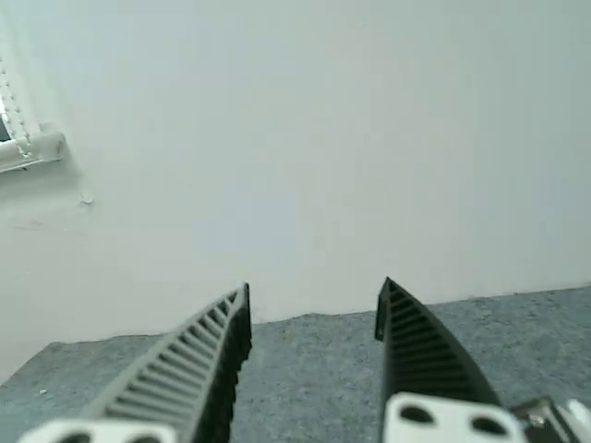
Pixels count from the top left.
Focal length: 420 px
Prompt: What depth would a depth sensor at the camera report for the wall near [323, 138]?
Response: around 440 mm

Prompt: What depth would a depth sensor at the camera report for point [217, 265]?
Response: around 508 mm

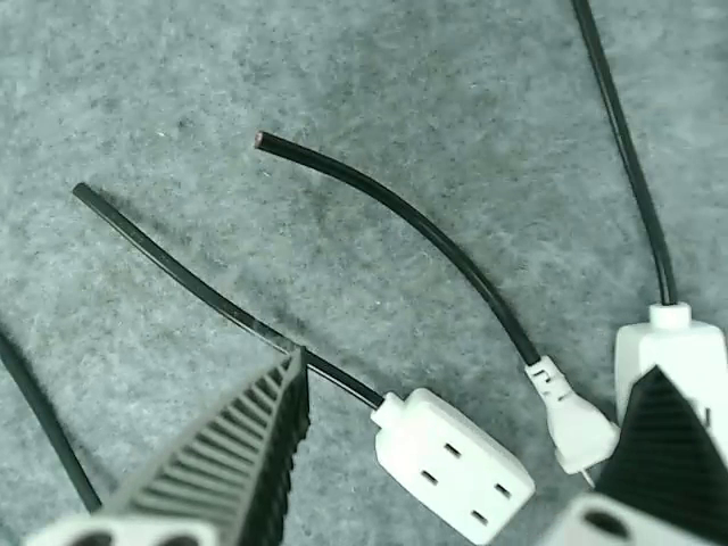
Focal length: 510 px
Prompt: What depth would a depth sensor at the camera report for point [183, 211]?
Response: around 175 mm

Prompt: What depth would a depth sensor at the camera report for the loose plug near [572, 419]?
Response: around 174 mm

